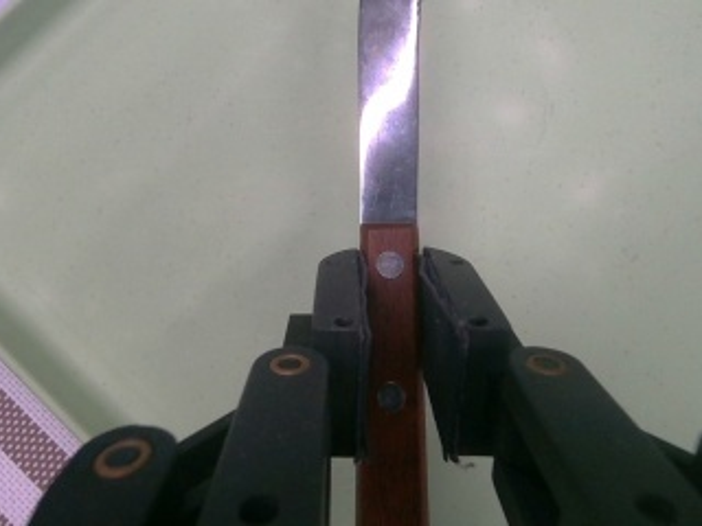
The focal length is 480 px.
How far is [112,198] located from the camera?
0.146 metres

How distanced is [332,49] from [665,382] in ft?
0.468

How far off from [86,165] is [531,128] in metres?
0.141

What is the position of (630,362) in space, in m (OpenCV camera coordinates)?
(0.079, 0.028, 0.136)

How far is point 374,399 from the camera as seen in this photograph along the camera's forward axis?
3.52 inches

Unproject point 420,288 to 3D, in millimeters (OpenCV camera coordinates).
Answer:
(14, 5, 94)

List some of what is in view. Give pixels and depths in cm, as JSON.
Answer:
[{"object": "knife", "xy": [389, 121], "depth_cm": 9.8}, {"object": "tray", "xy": [97, 220], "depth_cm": 14.4}]

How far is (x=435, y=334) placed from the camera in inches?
3.36

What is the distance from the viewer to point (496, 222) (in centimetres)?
14.3

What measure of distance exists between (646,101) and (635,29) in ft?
0.087

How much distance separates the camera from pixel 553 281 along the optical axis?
0.140 m

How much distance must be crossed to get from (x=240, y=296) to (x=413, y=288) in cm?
6.3

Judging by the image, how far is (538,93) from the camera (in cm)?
15.2

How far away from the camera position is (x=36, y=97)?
0.504 ft

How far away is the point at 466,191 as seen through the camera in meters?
0.145

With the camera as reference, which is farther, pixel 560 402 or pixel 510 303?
pixel 510 303

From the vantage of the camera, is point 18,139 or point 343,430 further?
point 18,139
